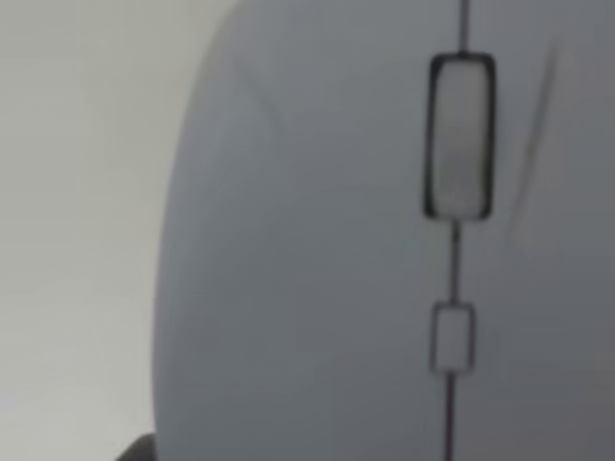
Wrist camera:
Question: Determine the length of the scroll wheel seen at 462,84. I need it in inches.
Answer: 0.6 inches.

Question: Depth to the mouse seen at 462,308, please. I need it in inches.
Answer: 3.8 inches.

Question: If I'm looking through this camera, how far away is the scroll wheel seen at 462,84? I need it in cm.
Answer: 10.0 centimeters.

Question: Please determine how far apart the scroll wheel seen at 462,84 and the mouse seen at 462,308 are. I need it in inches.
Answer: 0.9 inches.

